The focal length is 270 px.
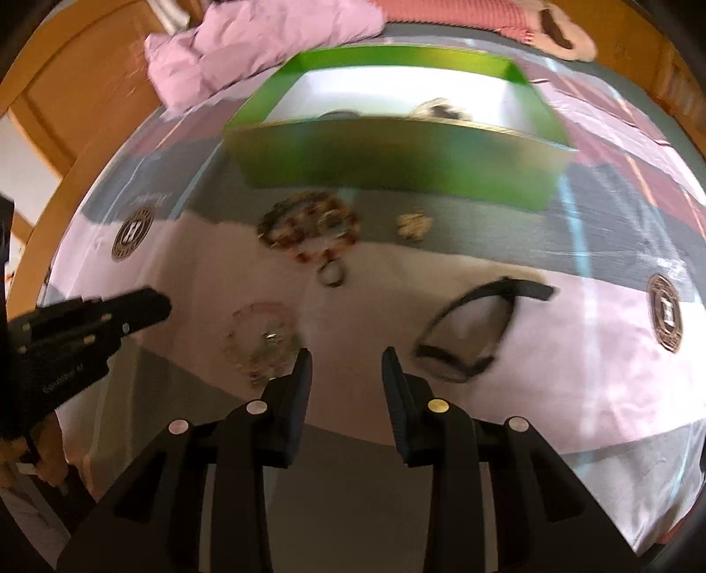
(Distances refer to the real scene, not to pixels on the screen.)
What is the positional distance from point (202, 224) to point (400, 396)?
233 millimetres

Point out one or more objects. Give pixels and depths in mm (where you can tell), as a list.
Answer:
- green open box (397, 162): 184 mm
- pink pillow (264, 39)
- black watch (472, 334): 156 mm
- dark ring (331, 273)

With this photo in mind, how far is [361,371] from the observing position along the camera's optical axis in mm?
158

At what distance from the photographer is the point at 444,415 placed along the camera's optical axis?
0.072 metres

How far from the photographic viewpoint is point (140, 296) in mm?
138

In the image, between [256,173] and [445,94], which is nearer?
[256,173]

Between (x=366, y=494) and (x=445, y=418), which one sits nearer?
(x=445, y=418)

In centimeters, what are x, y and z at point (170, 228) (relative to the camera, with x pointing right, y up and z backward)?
(-19.3, 6.3, -24.3)

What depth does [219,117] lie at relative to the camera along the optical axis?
341mm

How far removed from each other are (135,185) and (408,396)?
0.463 meters

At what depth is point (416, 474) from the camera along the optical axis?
0.412 ft

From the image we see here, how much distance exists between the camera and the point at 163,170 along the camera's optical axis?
303 millimetres

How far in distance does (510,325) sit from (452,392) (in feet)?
0.191

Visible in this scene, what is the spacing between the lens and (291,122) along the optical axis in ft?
0.543

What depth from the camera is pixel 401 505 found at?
118 millimetres

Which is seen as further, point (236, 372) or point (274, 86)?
point (274, 86)

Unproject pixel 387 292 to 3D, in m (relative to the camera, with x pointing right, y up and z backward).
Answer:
(0.025, -0.003, -0.177)

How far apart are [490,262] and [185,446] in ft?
0.649
